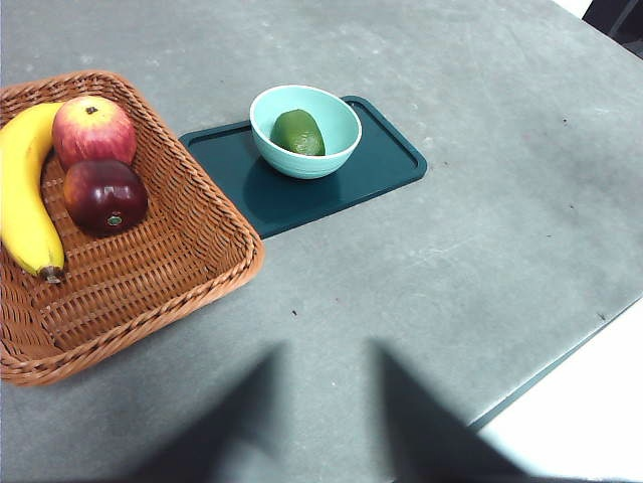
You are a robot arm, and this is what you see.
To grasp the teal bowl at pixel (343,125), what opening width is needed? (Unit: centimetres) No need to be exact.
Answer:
12cm
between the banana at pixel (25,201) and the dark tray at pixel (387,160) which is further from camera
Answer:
the dark tray
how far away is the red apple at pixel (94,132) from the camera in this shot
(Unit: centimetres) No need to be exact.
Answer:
39cm
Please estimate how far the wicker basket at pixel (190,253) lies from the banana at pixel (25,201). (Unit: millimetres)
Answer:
132mm
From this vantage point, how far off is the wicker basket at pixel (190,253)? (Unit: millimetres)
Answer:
412mm
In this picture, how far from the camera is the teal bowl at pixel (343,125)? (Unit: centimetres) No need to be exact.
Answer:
51cm
